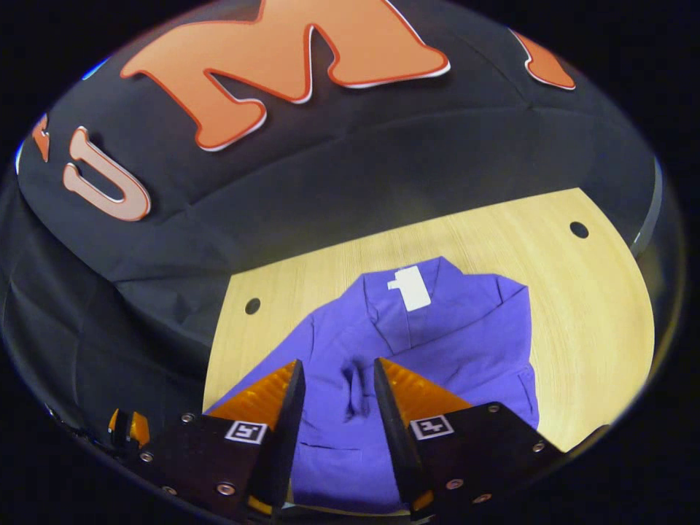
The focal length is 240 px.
### how far between point 398,306 and the garment at 445,343
Roughly is fine.
0.12 meters

### Range to the garment at 445,343? Roughly is fine.
0.35 meters

### What's the range from the camera to point 340,319? Roughly is fine.
0.45 meters

### How far away from the viewer does point 398,306 sit? Roughly is fine.
0.43 meters

### Camera-to-point 399,297 range? Roughly is fine.
0.44 meters

### Is point 359,168 nearer the camera than point 414,285, or is it the reverse?
Point 359,168

### Estimate the camera's range to point 133,313. Roughly is fine.
0.46 meters

